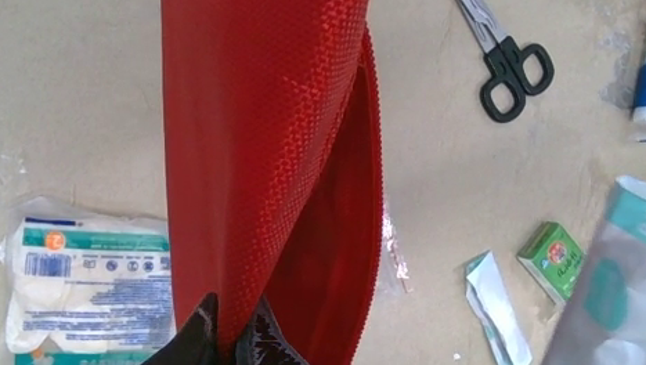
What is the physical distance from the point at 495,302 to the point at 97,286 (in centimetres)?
26.7

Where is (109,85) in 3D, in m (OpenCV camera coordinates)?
(-0.116, -0.053, 0.315)

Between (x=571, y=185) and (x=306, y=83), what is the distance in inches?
15.83

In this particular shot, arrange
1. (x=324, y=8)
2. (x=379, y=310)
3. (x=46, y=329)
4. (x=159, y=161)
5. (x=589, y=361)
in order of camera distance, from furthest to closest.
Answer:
1. (x=379, y=310)
2. (x=159, y=161)
3. (x=46, y=329)
4. (x=589, y=361)
5. (x=324, y=8)

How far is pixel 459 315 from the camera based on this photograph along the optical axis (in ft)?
1.359

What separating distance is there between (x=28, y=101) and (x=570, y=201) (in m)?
0.369

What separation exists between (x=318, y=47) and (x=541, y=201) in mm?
384

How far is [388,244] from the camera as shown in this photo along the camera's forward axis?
0.388 meters

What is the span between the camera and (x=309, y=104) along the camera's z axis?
0.091 m

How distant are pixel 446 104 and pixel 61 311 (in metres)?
0.268

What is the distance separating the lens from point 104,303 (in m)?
0.305

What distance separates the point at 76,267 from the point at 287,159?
0.795 ft

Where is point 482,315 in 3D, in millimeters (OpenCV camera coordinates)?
(109, 93, 419)

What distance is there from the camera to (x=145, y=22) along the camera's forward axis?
32.1 centimetres

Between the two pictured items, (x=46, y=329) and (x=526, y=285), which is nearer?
(x=46, y=329)

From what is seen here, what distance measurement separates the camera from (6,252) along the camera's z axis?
0.972 feet

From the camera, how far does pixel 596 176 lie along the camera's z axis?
457mm

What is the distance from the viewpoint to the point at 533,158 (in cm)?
43.2

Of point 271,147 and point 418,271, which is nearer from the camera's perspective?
point 271,147

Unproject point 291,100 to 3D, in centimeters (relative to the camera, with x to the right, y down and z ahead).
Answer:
(-0.5, -1.2, 9.1)

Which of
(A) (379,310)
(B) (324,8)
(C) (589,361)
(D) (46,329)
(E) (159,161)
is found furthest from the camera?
(A) (379,310)

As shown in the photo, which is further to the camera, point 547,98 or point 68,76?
point 547,98

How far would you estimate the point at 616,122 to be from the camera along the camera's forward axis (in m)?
0.462
